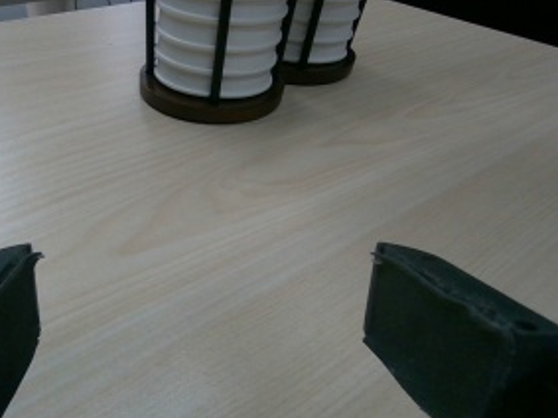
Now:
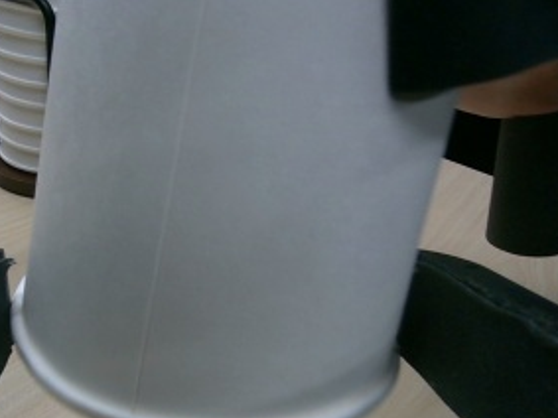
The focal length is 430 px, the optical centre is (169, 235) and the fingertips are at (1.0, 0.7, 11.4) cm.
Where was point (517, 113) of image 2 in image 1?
out of view
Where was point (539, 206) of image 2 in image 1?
out of view
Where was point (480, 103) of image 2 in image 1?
out of view
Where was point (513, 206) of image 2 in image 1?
out of view
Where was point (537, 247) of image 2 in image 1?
out of view
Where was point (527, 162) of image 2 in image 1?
out of view
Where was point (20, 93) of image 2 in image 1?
[189, 6]
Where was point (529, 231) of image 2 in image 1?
out of view
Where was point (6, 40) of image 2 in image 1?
out of view
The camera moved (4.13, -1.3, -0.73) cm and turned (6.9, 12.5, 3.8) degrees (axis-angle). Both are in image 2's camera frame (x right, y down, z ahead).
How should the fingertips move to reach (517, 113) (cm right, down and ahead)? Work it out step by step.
Same point in image 1: out of view, so can't triangulate
Depth ≈ 12.0 cm
Right of the camera = (x - centre x) · depth / focal length = (517 - 169) · 12.0 / 430 = 9.7 cm
Down from the camera = (y - centre y) · depth / focal length = (113 - 235) · 12.0 / 430 = -3.4 cm
From the fingertips = (right, down, depth) - fingertips = (9.7, -3.4, 12.0) - (1.0, 0.7, 11.4) = (8.7, -4.1, 0.6) cm
Between the fingers? no
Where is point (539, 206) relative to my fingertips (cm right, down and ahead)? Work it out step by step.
Same point in image 1: out of view, so can't triangulate
Depth ≈ 13.7 cm
Right of the camera = (x - centre x) · depth / focal length = (539 - 169) · 13.7 / 430 = 11.8 cm
Down from the camera = (y - centre y) · depth / focal length = (206 - 235) · 13.7 / 430 = -0.9 cm
From the fingertips = (right, down, depth) - fingertips = (11.8, -0.9, 13.7) - (1.0, 0.7, 11.4) = (10.8, -1.6, 2.3) cm
Between the fingers? no
